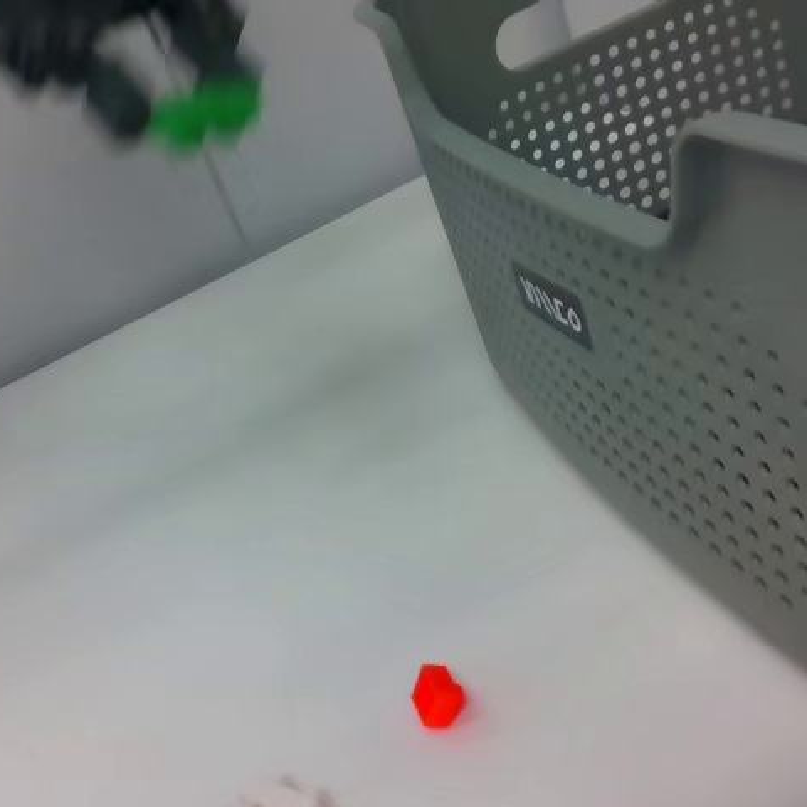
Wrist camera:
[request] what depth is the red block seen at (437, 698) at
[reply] It's roughly 363 mm from the lens.
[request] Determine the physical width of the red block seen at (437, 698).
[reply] 19 mm or so.
